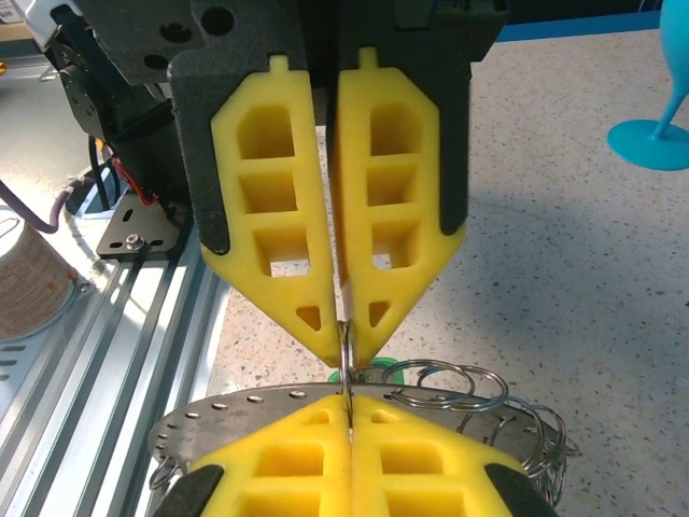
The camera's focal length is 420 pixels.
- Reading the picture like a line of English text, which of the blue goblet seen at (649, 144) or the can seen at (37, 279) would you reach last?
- the blue goblet
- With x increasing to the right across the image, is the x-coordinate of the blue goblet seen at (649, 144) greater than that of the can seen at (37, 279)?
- yes
